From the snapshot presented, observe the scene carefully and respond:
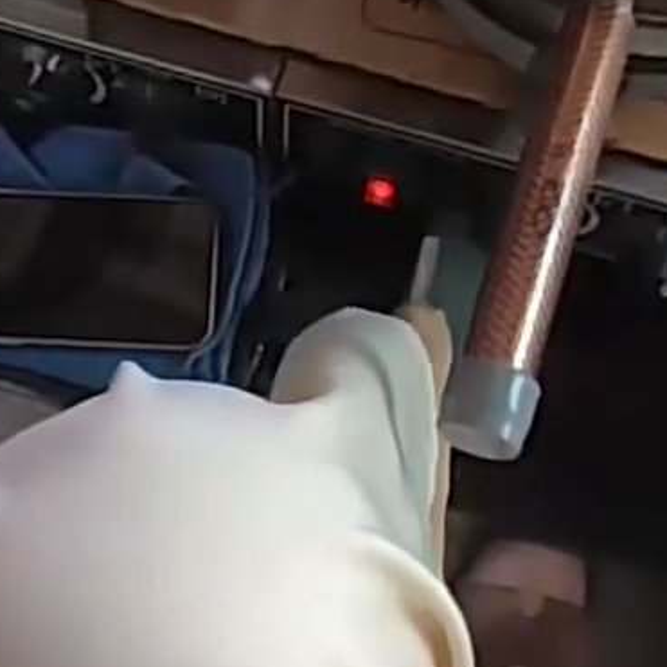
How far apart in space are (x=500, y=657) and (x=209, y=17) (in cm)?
46.7

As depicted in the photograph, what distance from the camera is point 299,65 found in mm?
566

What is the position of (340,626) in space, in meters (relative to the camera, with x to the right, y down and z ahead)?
(0.001, 0.059, 0.247)

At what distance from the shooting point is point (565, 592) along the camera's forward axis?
0.835m

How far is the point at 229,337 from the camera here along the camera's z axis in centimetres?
60.6

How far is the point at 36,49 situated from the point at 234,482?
40.3cm

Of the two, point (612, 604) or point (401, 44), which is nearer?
point (401, 44)

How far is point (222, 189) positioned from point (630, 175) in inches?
7.72

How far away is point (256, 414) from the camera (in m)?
0.263

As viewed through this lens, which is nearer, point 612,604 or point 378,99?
point 378,99

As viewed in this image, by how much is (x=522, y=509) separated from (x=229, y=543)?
0.391 m

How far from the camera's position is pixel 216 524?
9.28 inches

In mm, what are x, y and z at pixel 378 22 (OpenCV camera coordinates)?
(21, -147, 564)

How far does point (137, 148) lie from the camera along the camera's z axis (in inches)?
23.96

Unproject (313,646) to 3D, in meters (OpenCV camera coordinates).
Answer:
(-0.004, 0.060, 0.236)

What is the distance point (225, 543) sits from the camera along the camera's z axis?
0.235m

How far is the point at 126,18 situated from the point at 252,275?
143mm

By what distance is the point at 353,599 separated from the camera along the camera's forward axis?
0.254m

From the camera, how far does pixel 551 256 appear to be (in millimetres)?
391
